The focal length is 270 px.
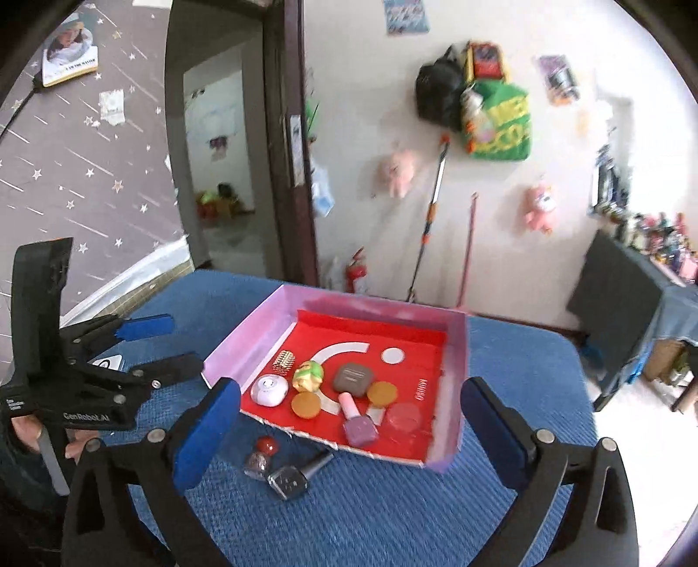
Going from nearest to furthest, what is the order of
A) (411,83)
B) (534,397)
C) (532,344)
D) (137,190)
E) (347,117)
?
(534,397), (532,344), (137,190), (411,83), (347,117)

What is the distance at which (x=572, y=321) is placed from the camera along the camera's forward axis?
1209 millimetres

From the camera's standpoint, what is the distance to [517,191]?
3.294 ft

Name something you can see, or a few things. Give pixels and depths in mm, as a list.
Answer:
- red-capped bottle [262, 456]: 236 mm
- green-and-yellow figurine [309, 375]: 317 mm
- dark nail polish bottle [297, 476]: 218 mm
- small studded roller [285, 361]: 370 mm
- grey case [352, 378]: 328 mm
- lilac nail polish bottle [356, 421]: 271 mm

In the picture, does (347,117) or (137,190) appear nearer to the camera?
(137,190)

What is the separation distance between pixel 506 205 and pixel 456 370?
3.635 feet

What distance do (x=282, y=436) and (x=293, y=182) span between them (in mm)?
726

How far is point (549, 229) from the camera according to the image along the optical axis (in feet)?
3.212

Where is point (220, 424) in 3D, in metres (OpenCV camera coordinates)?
(-0.048, 0.045, 0.084)

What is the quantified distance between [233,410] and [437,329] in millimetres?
330

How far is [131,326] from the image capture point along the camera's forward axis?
181 millimetres

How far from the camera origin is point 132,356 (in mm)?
375

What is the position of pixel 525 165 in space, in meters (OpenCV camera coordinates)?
(0.819, -0.638, 0.924)

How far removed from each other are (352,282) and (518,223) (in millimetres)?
961

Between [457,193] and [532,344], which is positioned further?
[457,193]

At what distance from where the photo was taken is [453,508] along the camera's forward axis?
0.189m

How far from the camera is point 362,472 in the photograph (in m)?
0.236

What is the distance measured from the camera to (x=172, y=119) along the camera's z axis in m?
1.412
